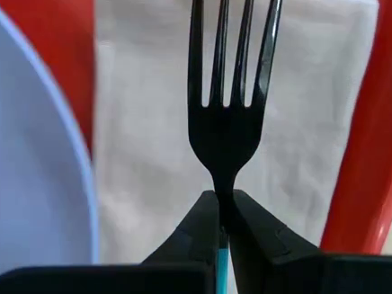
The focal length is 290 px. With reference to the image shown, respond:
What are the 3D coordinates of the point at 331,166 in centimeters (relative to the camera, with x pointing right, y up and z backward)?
(6.8, -0.9, -14.6)

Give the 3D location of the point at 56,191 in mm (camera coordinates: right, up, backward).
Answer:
(-75, -24, -154)

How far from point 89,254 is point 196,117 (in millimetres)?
94

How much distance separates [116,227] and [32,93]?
0.082 m

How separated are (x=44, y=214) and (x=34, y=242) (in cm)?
1.9

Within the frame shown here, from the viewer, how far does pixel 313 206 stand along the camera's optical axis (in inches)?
5.92

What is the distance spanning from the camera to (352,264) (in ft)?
0.113

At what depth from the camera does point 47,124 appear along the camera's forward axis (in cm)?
14.3

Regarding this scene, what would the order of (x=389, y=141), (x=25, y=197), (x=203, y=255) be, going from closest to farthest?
1. (x=203, y=255)
2. (x=389, y=141)
3. (x=25, y=197)

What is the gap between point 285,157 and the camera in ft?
0.494

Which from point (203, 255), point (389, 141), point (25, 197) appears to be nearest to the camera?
point (203, 255)

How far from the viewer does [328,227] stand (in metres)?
0.153

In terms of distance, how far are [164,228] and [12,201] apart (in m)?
0.085

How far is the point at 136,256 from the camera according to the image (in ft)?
0.541

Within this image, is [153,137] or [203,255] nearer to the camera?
[203,255]

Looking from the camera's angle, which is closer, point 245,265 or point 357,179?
point 245,265

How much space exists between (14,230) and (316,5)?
0.197 m

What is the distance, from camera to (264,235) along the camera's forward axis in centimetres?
6.8

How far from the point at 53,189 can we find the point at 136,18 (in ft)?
0.321

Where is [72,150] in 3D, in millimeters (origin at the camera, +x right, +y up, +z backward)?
(-60, -2, -142)

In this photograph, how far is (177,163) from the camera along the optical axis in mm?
154

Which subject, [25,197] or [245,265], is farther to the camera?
[25,197]

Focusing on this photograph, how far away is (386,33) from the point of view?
0.436ft
